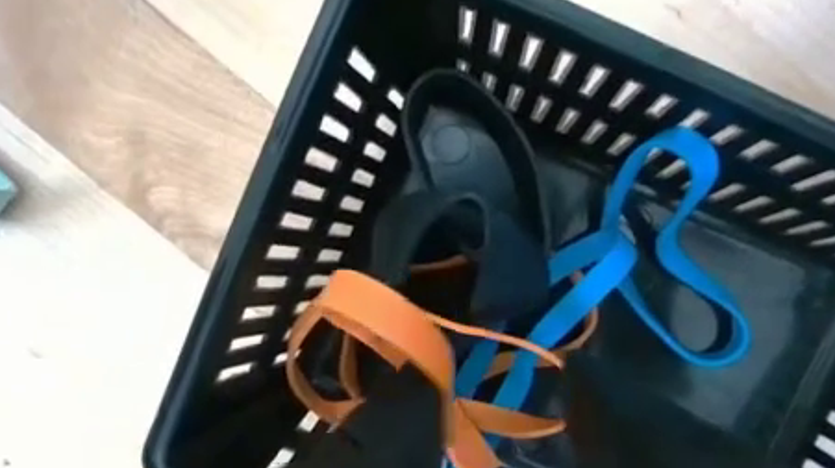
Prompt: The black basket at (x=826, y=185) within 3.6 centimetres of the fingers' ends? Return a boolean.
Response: false

